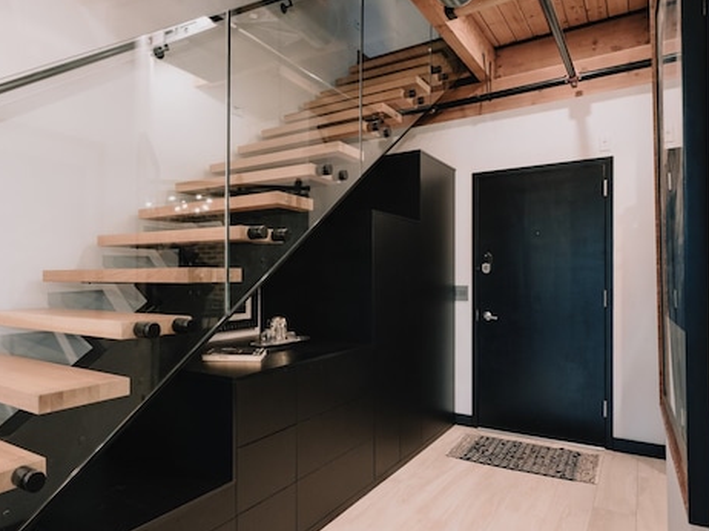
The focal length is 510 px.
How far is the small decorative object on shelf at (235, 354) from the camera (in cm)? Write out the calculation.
Edge pixels: (202, 355), (267, 355)
Real size ≈ 34.5 cm
Size in the image = 267 − 202 = 65 px
Depth = focal length × real size / size in the image = 510 × 34.5 / 65 = 270.7 cm
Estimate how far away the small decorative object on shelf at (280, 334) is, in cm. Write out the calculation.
Edge pixels: (256, 339), (308, 339)
Real size ≈ 33.5 cm
Size in the image = 308 − 256 = 52 px
Depth = focal length × real size / size in the image = 510 × 33.5 / 52 = 328.6 cm
